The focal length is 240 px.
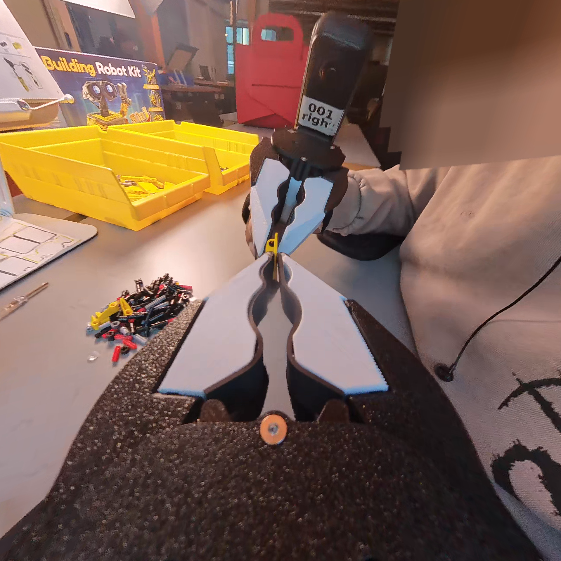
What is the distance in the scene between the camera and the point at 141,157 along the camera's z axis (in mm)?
531

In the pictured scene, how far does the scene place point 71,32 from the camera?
474 millimetres

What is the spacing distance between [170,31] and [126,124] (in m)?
2.59

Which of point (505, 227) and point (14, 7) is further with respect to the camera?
point (14, 7)

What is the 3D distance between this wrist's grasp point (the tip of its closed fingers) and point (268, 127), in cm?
107.1

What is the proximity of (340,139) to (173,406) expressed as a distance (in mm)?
1136

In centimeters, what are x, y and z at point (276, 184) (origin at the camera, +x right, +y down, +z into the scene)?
(-0.3, -8.0, 19.5)

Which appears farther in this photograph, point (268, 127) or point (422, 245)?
point (268, 127)

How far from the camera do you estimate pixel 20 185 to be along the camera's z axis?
42.8cm

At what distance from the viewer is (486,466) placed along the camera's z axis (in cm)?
16.3

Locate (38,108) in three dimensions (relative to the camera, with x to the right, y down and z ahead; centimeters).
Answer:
(-31.1, -22.1, 30.3)

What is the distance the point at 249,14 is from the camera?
4089mm

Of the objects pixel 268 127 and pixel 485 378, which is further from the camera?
pixel 268 127

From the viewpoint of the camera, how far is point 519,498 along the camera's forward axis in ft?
0.47

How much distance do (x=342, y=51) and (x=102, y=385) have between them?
1.063 feet

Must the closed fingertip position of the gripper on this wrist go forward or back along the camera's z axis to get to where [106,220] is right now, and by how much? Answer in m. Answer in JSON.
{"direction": "forward", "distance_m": 0.252}

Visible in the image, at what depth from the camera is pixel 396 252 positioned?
0.42 m

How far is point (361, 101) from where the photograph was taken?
443.4cm

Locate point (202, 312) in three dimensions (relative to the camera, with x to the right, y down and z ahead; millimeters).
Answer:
(-30, 12, 90)

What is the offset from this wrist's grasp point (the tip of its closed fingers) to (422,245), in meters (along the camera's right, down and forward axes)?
(0.180, -0.030, 0.146)

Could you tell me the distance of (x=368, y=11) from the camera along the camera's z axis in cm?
428.2

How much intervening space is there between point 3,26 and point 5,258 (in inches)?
10.67

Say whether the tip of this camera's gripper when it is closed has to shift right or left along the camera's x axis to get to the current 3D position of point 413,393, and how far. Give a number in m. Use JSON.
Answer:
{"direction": "right", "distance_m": 0.036}

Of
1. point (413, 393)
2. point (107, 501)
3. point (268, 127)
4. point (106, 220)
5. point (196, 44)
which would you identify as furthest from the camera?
point (196, 44)

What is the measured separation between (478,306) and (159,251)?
1.298 ft

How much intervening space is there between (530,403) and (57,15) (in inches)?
35.15

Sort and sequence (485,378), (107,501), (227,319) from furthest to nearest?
(485,378) > (227,319) > (107,501)
